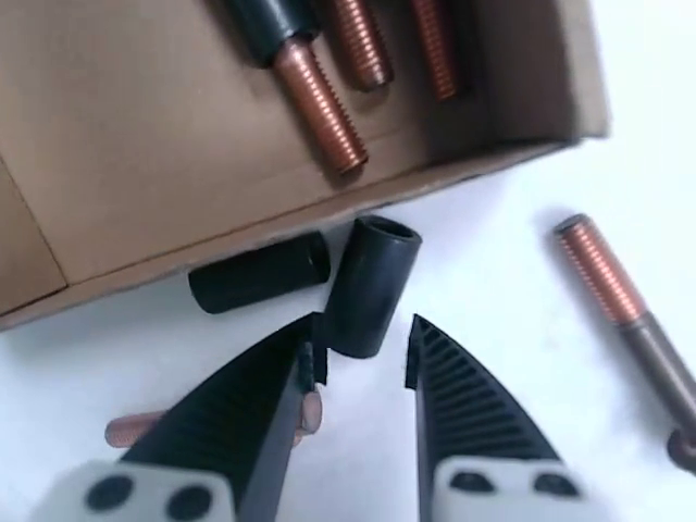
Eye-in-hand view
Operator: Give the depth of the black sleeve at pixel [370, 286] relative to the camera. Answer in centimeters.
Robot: 12
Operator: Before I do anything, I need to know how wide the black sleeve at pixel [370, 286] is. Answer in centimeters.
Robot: 2
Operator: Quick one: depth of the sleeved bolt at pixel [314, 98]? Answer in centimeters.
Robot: 12
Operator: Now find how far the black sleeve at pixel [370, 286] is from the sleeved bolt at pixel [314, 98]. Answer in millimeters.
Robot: 48
